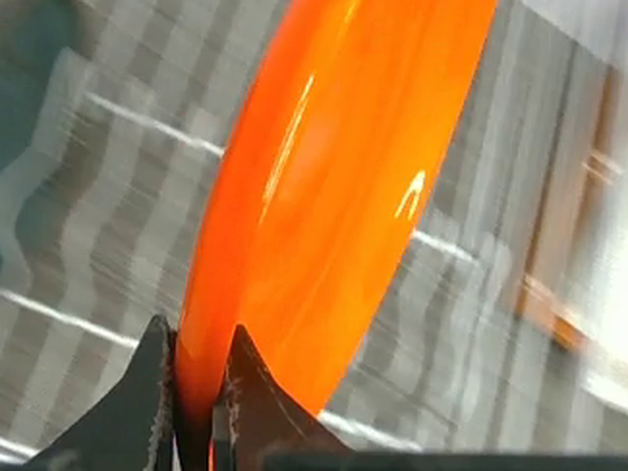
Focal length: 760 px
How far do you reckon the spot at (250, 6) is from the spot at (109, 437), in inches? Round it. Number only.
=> 15
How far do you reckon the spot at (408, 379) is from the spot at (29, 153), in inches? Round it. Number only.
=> 9
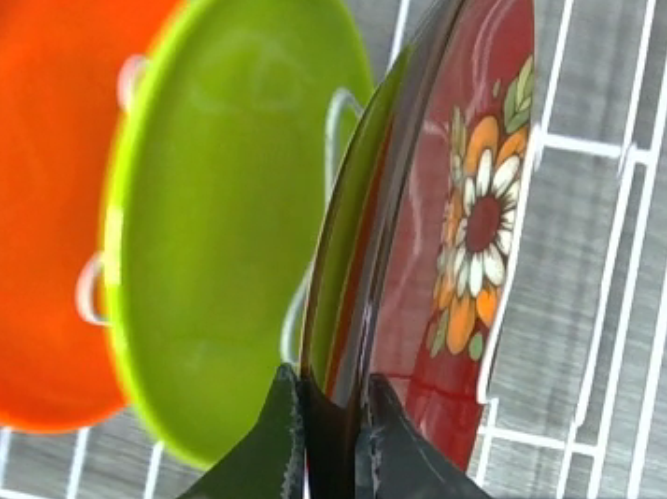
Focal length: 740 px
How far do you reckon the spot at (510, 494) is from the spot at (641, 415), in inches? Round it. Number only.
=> 2
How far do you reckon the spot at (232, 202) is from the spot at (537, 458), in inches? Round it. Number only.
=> 6
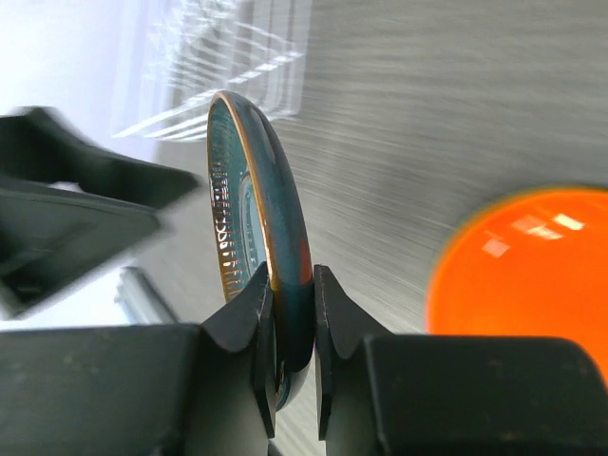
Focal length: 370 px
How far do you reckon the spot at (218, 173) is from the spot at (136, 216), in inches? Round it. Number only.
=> 2
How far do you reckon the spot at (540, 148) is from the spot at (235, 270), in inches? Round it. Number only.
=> 8
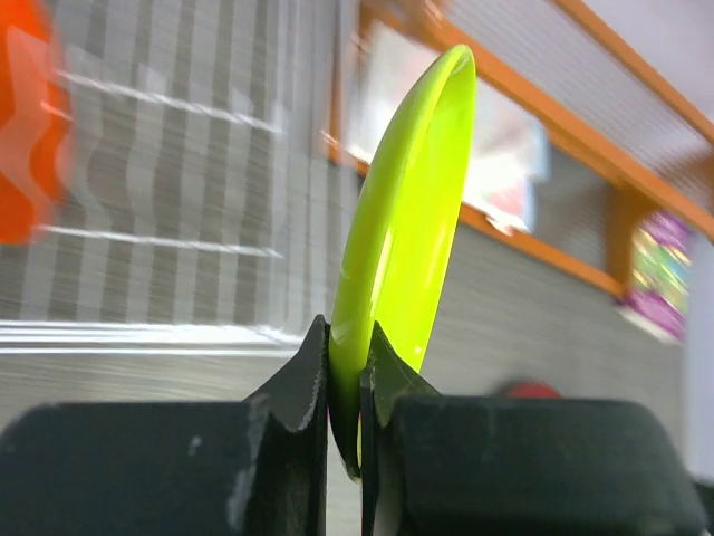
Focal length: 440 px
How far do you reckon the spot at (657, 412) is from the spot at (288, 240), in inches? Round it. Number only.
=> 25
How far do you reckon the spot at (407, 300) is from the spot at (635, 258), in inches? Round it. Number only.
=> 23
